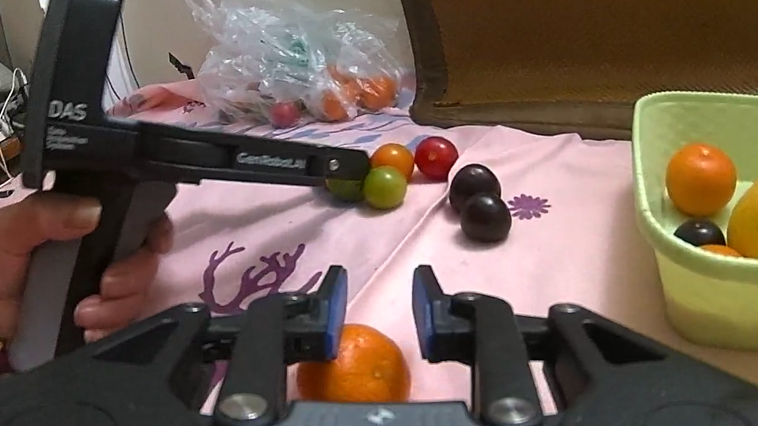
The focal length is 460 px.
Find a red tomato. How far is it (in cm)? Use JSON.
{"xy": [436, 153], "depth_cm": 29.6}
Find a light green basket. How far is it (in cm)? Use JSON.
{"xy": [721, 301], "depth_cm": 11.3}
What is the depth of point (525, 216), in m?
0.243
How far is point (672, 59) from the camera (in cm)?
32.5
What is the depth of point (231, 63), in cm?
48.4
